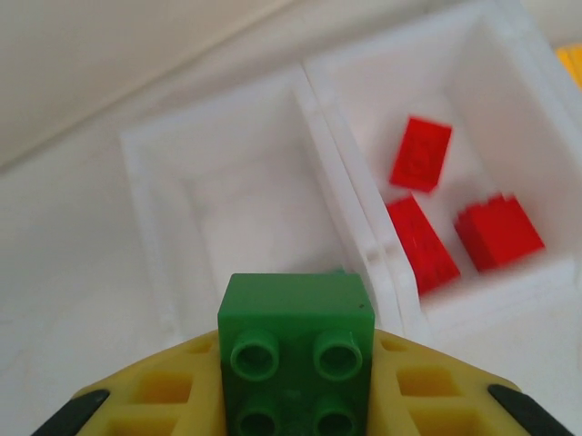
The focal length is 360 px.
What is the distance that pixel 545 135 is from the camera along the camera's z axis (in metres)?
0.20

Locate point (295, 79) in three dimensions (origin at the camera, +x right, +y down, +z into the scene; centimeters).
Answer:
(0.2, -8.4, 21.6)

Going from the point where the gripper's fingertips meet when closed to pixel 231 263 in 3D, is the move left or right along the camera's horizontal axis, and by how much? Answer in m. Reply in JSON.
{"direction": "left", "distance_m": 0.046}

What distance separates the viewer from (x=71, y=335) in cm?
26.9

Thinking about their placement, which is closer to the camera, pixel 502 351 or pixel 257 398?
pixel 257 398

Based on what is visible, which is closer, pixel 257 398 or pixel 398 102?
pixel 257 398

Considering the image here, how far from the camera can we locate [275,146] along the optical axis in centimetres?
27.7

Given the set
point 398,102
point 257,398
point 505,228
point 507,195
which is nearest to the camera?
point 257,398

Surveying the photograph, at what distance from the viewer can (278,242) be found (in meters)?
0.27

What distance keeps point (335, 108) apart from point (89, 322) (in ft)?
0.78

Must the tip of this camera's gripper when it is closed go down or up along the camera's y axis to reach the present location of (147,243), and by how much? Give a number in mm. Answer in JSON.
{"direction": "up", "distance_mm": 20}

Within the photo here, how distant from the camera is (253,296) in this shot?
0.254 feet

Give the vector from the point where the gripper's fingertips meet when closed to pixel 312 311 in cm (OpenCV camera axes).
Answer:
(0.3, -1.6, -2.3)

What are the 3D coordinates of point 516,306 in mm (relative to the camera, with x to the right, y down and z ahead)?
(132, 52, 207)

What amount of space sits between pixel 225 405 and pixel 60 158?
32.0 centimetres

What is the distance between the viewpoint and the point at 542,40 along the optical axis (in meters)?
0.20

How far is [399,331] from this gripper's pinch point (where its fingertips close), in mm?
119

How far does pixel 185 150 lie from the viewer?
0.782ft

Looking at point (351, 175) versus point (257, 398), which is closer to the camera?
point (257, 398)

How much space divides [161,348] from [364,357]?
226 mm

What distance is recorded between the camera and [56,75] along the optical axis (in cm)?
28.8

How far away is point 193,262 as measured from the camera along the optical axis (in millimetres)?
237

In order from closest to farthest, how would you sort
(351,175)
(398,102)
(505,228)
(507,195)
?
(351,175)
(505,228)
(507,195)
(398,102)

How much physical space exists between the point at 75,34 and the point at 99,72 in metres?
0.04

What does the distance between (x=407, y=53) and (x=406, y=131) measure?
0.173 ft

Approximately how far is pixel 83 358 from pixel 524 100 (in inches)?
13.45

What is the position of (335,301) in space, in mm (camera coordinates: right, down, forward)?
(9, 18, 75)
